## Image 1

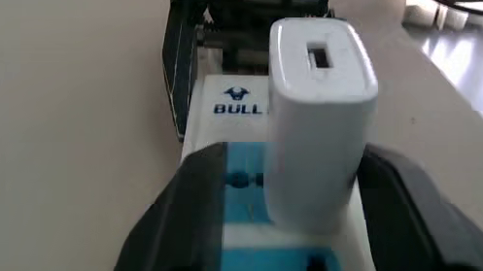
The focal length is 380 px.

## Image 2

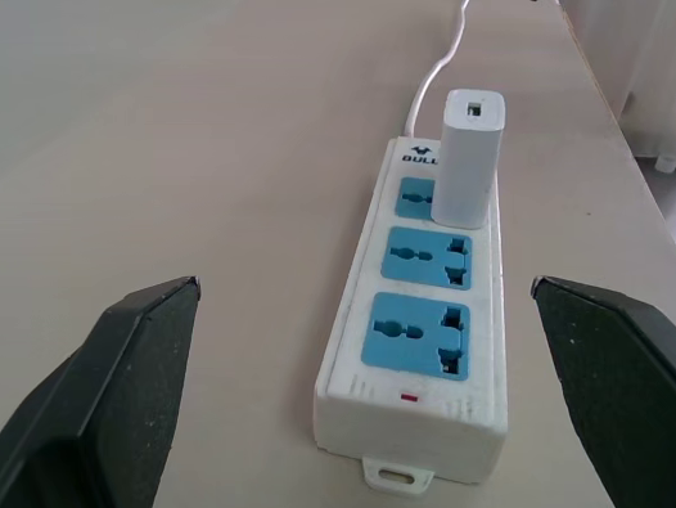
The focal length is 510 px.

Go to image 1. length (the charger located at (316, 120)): 2.4 in.
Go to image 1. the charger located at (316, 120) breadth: 0.9 in.
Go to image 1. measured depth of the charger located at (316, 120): 3.2 in.
